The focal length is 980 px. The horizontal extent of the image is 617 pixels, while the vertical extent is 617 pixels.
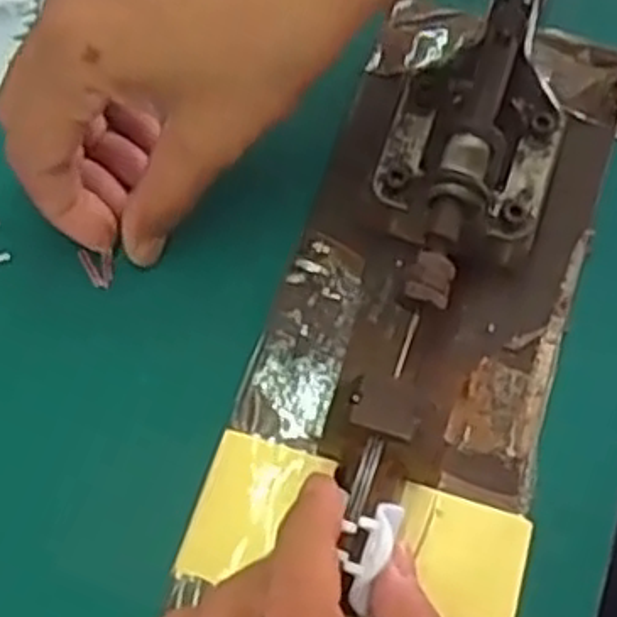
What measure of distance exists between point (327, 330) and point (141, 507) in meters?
0.089

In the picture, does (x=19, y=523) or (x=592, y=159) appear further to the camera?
(x=592, y=159)

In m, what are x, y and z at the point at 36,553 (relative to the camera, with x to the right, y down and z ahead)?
(-0.091, 0.082, 0.324)

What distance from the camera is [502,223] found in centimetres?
32.9

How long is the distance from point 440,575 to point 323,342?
0.089 meters

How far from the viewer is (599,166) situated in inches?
14.39

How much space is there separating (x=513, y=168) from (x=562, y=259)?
0.038 m

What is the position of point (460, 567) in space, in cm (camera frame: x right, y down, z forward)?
(4.9, 8.4, 31.0)

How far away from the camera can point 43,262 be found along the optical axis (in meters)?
0.362

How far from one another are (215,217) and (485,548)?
15.5 centimetres

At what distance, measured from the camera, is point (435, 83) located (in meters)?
0.350

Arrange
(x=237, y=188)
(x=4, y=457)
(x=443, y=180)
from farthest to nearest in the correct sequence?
(x=237, y=188) → (x=4, y=457) → (x=443, y=180)

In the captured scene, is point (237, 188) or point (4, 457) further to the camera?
point (237, 188)

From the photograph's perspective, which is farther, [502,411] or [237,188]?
[237,188]

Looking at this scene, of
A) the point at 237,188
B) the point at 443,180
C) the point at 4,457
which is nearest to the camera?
the point at 443,180

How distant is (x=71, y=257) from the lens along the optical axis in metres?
0.363

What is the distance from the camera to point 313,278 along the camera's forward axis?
34.9cm

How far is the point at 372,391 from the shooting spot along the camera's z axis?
0.284 meters

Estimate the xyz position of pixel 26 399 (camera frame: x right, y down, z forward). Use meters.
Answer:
(-0.099, 0.032, 0.343)

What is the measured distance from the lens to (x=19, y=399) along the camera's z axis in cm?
34.3

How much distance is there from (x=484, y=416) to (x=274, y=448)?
0.236ft

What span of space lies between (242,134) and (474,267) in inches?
3.83

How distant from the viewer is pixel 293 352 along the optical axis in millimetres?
339
